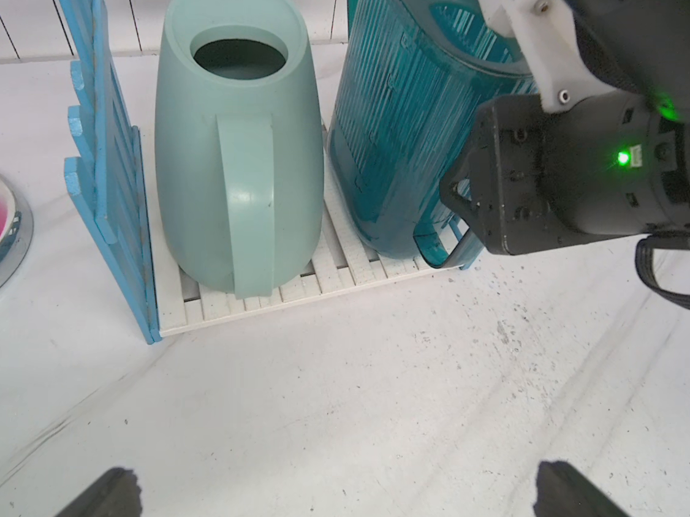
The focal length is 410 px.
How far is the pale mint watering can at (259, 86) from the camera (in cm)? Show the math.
True span ≈ 9.0 cm
Edges: (157, 91), (315, 84)
Span in pixels = √((315 - 157)² + (91 - 84)²) = 158 px
Depth = focal length · true span / span in pixels = 410 · 9.0 / 158 = 23.4 cm
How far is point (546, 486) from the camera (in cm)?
8.5
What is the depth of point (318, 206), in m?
0.31
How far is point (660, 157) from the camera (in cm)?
13.6
